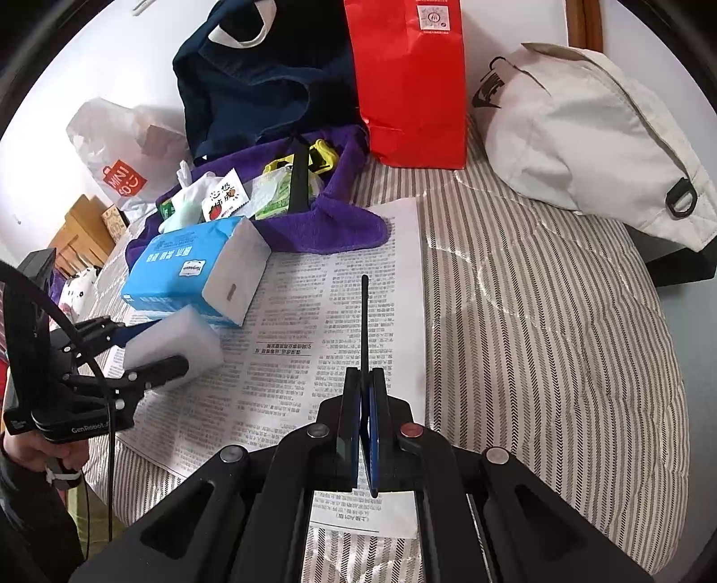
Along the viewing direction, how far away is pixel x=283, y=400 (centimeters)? 17.4 cm.
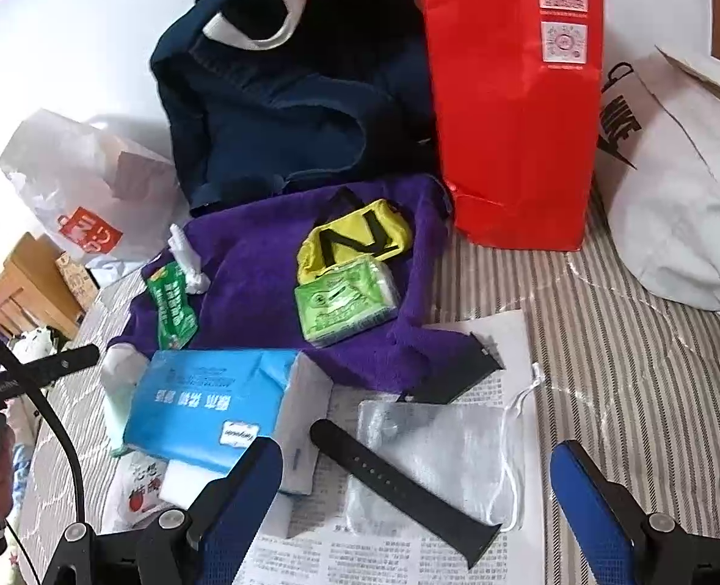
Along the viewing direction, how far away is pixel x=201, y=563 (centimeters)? 5.9 cm.
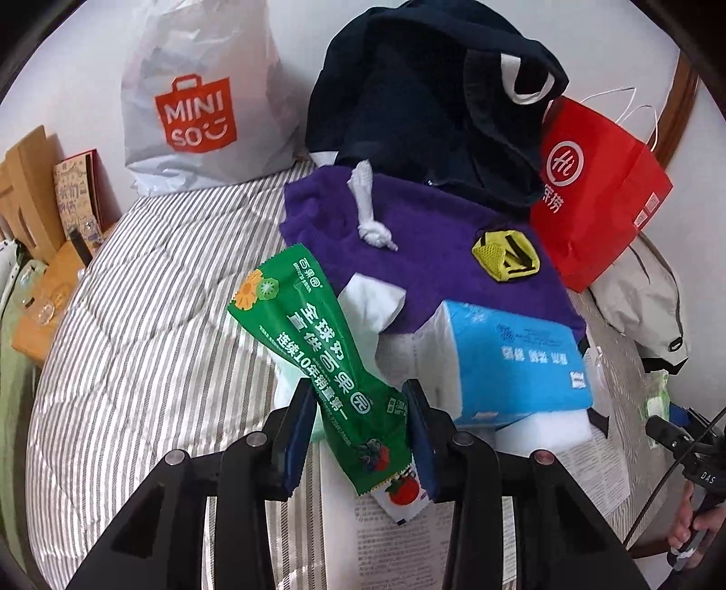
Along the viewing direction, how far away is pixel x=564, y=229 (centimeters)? 31.6 cm.
